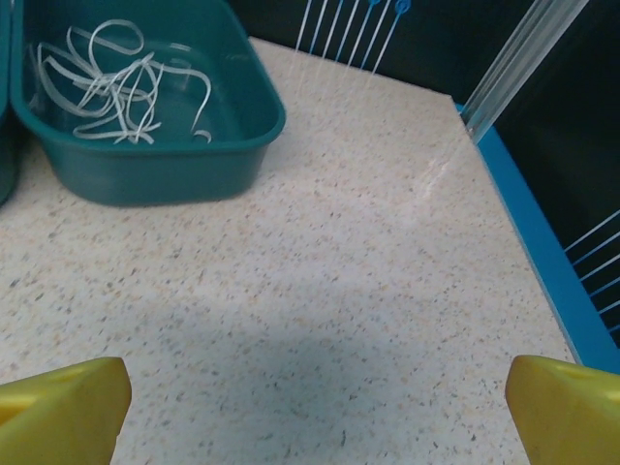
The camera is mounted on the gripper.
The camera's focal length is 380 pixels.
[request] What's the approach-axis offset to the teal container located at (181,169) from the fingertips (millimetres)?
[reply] 162 millimetres.
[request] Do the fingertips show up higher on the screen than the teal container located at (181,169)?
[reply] No.
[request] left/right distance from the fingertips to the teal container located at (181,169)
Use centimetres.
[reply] Left 8 centimetres.
